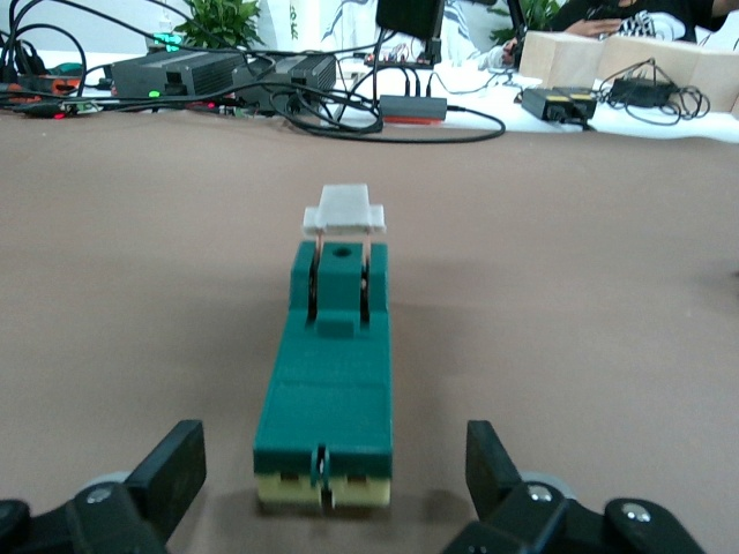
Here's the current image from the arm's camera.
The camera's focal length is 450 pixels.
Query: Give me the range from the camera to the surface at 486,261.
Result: The surface at 486,261 lies at roughly 29.1 centimeters from the camera.
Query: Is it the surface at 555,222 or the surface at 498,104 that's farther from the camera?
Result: Of the surface at 555,222 and the surface at 498,104, the one sitting further away is the surface at 498,104.
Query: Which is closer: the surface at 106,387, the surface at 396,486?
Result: Measured from the camera, the closer of the surface at 106,387 and the surface at 396,486 is the surface at 396,486.
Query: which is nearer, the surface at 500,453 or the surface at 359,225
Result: Of the two, the surface at 500,453 and the surface at 359,225, the one nearest the camera is the surface at 500,453.
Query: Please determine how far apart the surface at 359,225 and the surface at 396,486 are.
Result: distance from the surface at 359,225 to the surface at 396,486 is roughly 10.8 centimeters
